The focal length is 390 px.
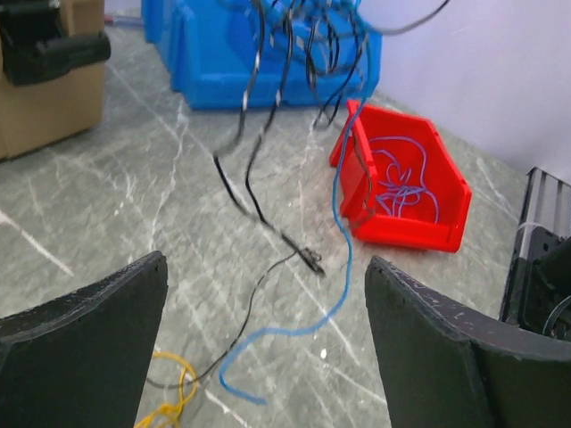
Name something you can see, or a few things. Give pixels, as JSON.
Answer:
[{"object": "blue wire", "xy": [335, 309]}, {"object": "black wire", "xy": [250, 308]}]

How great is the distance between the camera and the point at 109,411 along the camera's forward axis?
0.10m

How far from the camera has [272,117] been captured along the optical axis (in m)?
0.55

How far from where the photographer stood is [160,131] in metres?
0.46

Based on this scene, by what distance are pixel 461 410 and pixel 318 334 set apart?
0.27 metres

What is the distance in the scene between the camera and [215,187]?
0.42 meters

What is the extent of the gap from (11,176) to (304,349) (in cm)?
30.9

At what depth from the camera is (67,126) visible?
15.12 inches

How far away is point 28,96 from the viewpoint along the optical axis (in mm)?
329

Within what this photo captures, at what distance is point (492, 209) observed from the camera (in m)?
0.55

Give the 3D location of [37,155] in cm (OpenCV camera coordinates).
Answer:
(-24.6, -5.8, 37.6)

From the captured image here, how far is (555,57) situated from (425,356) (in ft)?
2.23

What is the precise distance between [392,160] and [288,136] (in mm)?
141

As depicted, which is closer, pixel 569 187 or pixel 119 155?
pixel 119 155

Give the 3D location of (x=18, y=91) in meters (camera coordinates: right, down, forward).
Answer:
(-0.224, -0.103, 0.318)

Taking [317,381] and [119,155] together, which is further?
[119,155]

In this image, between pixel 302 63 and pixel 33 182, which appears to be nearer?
pixel 33 182

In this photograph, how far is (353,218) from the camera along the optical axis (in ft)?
1.39
